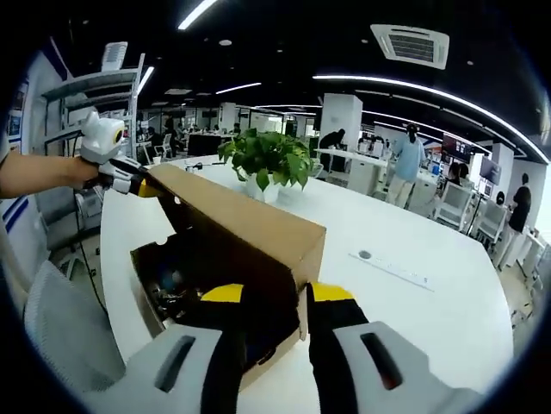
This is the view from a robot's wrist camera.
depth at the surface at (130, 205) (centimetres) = 59.6
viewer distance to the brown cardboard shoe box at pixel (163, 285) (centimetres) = 25.8
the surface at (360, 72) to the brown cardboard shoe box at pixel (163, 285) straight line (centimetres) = 444.0
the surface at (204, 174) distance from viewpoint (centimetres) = 107.5
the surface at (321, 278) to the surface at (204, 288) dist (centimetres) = 25.3
